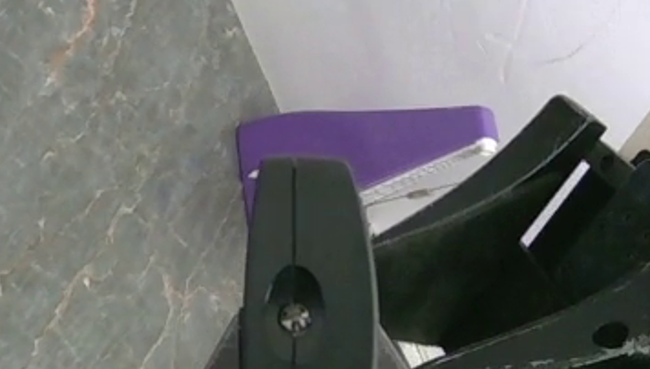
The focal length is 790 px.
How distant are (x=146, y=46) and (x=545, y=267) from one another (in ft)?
1.299

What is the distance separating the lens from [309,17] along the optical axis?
0.750 meters

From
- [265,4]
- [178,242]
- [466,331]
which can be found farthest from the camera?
[265,4]

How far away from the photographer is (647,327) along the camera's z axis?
19.8cm

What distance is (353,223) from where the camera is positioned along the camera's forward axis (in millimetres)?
83

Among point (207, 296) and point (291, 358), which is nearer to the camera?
point (291, 358)

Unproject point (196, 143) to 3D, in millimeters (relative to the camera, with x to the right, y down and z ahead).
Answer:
(-98, -31, 606)

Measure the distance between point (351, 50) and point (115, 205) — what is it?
0.322 m

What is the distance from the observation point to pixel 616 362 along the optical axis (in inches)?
8.55

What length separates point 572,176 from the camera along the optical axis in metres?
0.266

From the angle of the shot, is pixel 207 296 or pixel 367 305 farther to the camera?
pixel 207 296

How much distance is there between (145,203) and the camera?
53.7 cm

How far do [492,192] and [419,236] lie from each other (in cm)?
2.9

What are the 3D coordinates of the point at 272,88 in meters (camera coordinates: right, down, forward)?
(-0.052, -0.094, 0.788)

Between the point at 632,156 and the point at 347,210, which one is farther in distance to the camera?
the point at 632,156

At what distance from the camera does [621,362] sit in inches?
8.53

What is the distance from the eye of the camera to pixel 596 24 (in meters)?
0.671

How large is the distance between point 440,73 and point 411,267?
50.1cm

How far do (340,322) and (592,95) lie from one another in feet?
2.180

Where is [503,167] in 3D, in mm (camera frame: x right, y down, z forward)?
(59, -5, 262)

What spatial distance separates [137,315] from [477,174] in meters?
0.307

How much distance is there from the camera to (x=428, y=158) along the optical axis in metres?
0.588

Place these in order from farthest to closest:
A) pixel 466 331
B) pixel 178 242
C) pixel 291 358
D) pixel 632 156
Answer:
pixel 178 242, pixel 466 331, pixel 632 156, pixel 291 358
